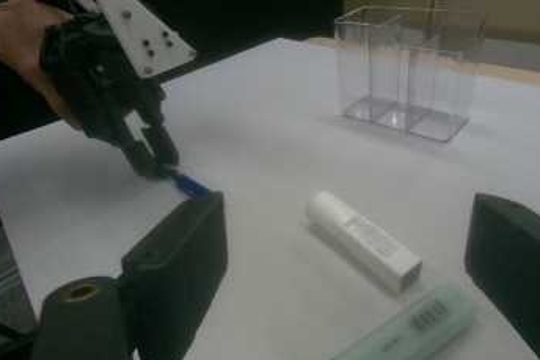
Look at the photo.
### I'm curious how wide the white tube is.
25 mm

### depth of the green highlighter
170 mm

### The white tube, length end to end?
87 mm

